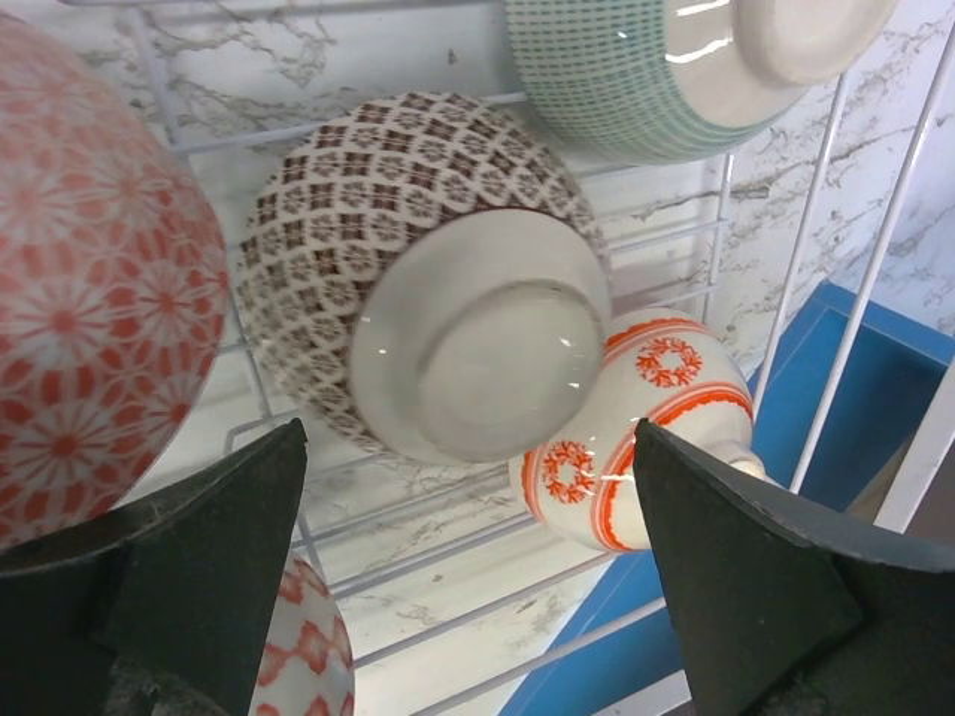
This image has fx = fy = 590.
For the fingertips, which is closer: the dish rack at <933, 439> or the orange-and-white patterned bowl at <667, 373>? Reply in plain English.

Of the dish rack and the orange-and-white patterned bowl at <667, 373>, the manipulator's fingertips sit nearer to the orange-and-white patterned bowl.

In the left-right direction, how far is the red flowered bowl at <114, 287> from the fingers? Reply in plain English.

The TCP must translate sideways to align with the red flowered bowl at <114, 287>, by 0.05 meters left.

What's the horizontal offset of the brown patterned bowl at <423, 276> from the tool tip in this view? Reply in plain English.

To line the gripper up with the brown patterned bowl at <423, 276>, it needs to move 0.01 meters left.

